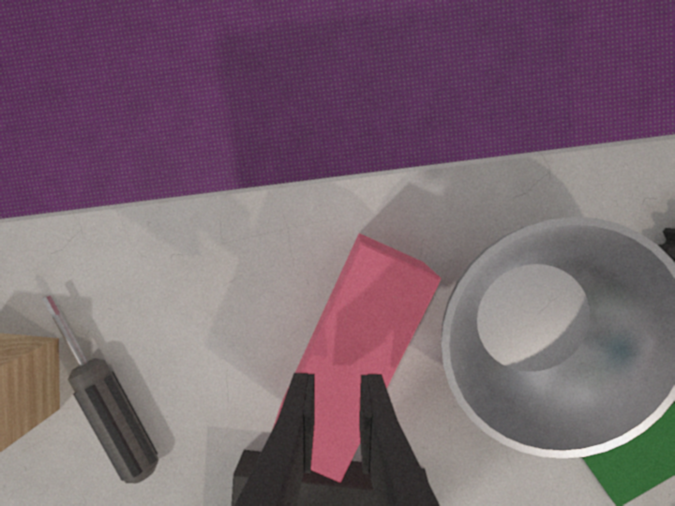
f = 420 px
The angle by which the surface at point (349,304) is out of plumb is 90 deg.
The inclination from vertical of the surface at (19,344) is 0 deg.
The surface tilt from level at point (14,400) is 90 deg.
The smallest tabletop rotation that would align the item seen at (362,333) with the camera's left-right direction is 66 deg.
